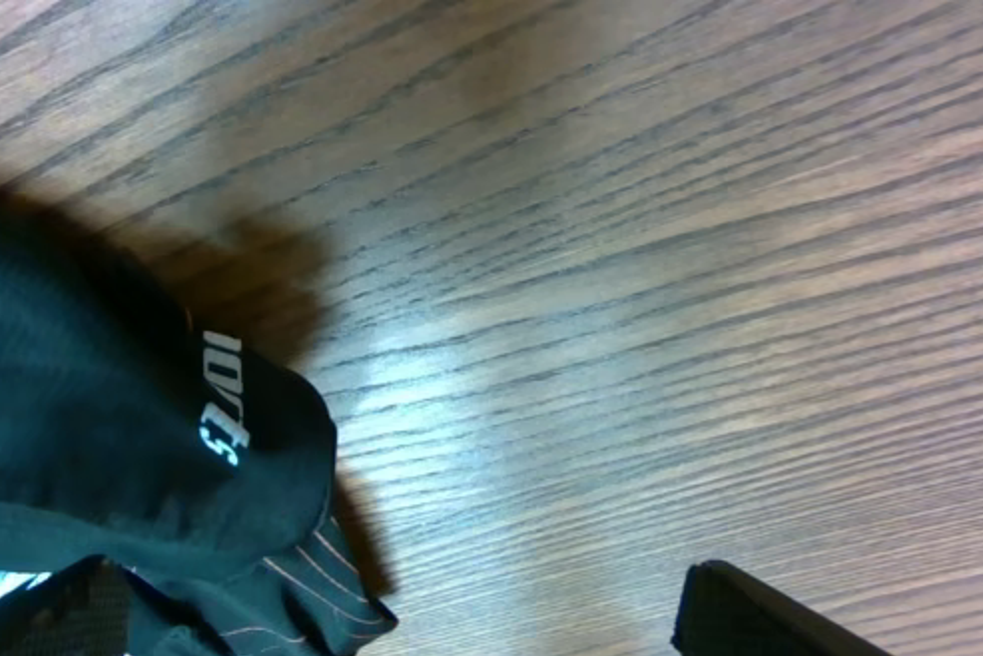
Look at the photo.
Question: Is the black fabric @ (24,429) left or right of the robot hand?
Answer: left

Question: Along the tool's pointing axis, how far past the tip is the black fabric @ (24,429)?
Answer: 4.3 centimetres

